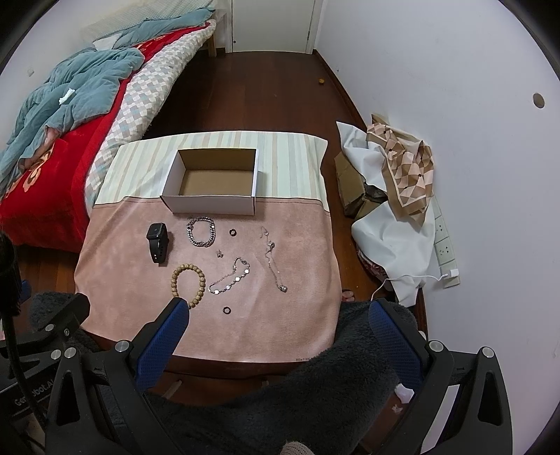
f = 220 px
Point x=272, y=113 appears at a camera distance of 47 inches.
The actual distance between point x=219, y=332 and point x=272, y=113 is close to 51 inches.
Point x=219, y=332 appears at a camera distance of 13 inches.
Of point x=185, y=289 and point x=315, y=234, the one with the larger depth is point x=315, y=234.
The range from the camera to point x=139, y=197 is 17 inches.
